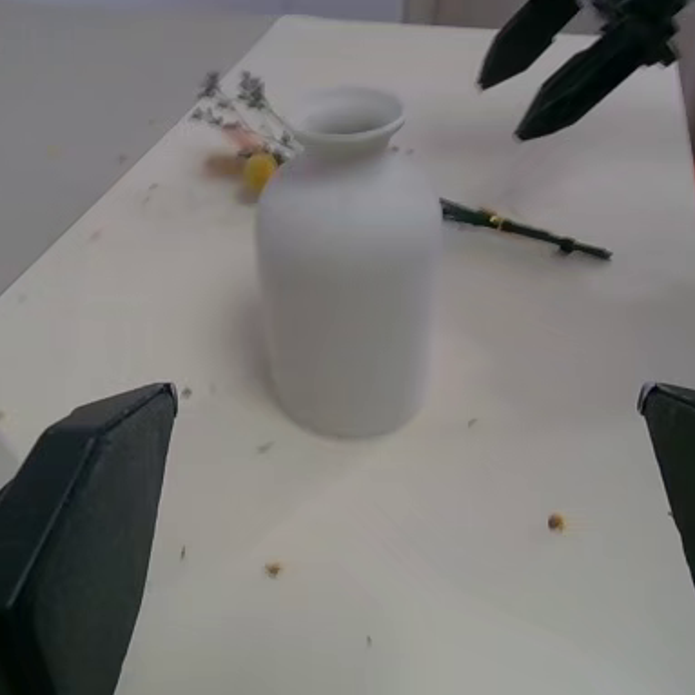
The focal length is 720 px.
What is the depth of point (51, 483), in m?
0.070
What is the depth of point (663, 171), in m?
0.475
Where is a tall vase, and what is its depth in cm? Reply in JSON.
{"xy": [347, 216], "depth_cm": 25.1}
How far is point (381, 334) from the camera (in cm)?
28.0
